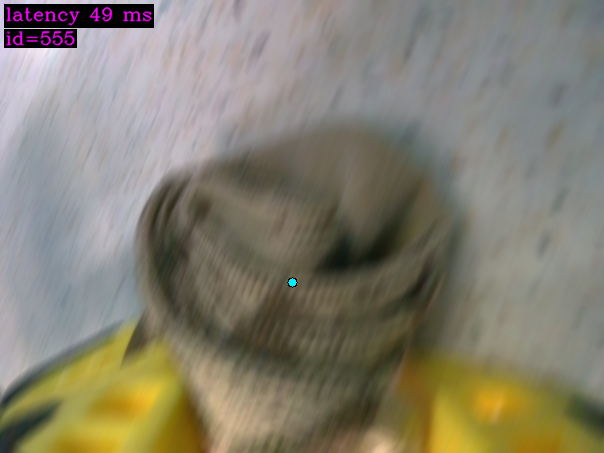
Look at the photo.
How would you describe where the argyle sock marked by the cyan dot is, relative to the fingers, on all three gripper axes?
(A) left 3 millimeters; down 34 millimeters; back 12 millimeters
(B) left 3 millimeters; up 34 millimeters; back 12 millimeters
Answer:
B
